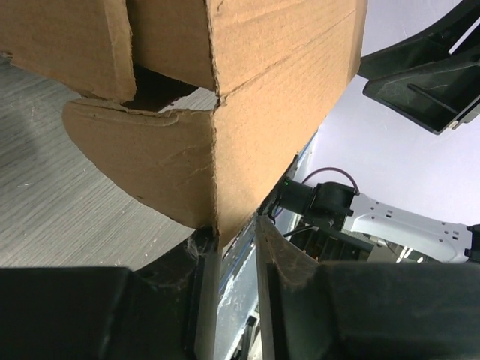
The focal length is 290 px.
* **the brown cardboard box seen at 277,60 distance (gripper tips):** 7.6 cm
